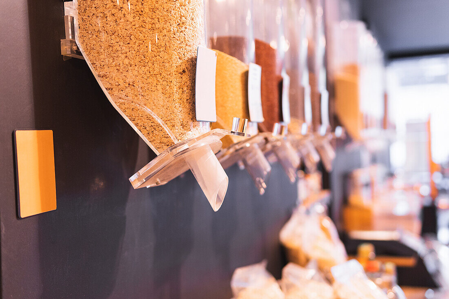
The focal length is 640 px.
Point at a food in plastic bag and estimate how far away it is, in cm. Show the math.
Pixel: (312, 240)
Edges: (287, 223), (345, 260)
Size in the image = sqrt((345 - 287)^2 + (260 - 223)^2) = 69 px
Actual size ≈ 17.8 cm
Depth = focal length * actual size / size in the image = 640 * 17.8 / 69 = 165.1 cm
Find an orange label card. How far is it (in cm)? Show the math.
Pixel: (35, 172)
Edges: (34, 129), (36, 213)
Size in the image = sqrt((36 - 34)^2 + (213 - 129)^2) = 84 px
Actual size ≈ 9.3 cm
Depth = focal length * actual size / size in the image = 640 * 9.3 / 84 = 70.9 cm
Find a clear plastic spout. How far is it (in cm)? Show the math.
Pixel: (208, 174)
Edges: (196, 148), (221, 206)
Size in the image = sqrt((221 - 196)^2 + (206 - 148)^2) = 63 px
Actual size ≈ 7.2 cm
Depth = focal length * actual size / size in the image = 640 * 7.2 / 63 = 73.1 cm
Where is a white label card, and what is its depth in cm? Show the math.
Pixel: (205, 85)
Edges: (205, 47), (205, 121)
Size in the image = 121 - 47 = 74 px
Actual size ≈ 8.5 cm
Depth = focal length * actual size / size in the image = 640 * 8.5 / 74 = 73.5 cm
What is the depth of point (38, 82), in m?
0.724
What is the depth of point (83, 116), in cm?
79.1
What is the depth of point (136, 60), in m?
0.708
